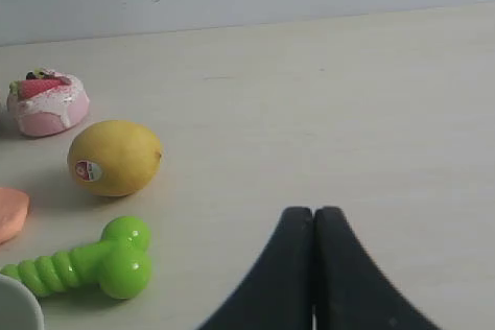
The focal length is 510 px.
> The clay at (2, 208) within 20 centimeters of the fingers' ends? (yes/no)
no
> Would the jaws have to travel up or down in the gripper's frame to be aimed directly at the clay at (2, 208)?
down
